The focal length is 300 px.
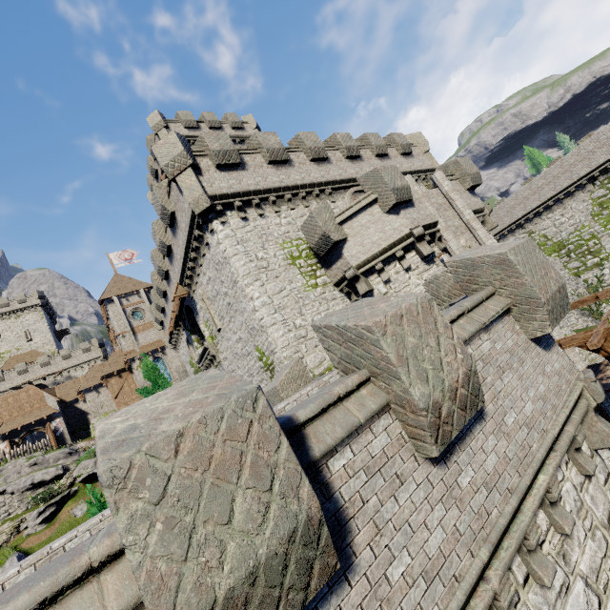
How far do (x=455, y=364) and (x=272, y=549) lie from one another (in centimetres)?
309

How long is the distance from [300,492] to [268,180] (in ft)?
51.4

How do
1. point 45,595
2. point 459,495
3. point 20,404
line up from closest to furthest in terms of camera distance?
point 45,595, point 459,495, point 20,404

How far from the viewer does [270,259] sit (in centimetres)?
1426

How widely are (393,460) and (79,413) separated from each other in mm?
51626

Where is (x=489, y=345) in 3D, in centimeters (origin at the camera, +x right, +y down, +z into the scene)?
(332, 73, 549)

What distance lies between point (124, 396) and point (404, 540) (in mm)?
45114

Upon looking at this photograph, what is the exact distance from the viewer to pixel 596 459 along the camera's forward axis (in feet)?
20.3

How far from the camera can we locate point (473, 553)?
3.65 metres

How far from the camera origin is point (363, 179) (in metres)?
14.0

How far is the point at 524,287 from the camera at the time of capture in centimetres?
595

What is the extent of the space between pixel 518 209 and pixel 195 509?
41756 millimetres

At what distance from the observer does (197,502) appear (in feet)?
7.59

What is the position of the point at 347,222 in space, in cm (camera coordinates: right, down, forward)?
(197, -383, 1416)

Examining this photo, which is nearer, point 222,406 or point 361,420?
point 222,406

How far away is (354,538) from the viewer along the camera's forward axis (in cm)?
316

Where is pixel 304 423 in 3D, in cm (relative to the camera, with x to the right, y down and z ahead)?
(-1, 136, 349)

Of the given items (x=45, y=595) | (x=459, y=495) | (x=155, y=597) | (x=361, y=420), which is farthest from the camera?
(x=459, y=495)

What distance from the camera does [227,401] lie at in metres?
2.73

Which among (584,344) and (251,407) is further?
(584,344)

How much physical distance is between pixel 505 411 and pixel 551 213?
37218mm

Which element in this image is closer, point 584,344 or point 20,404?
point 584,344

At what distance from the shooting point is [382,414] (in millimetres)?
3945
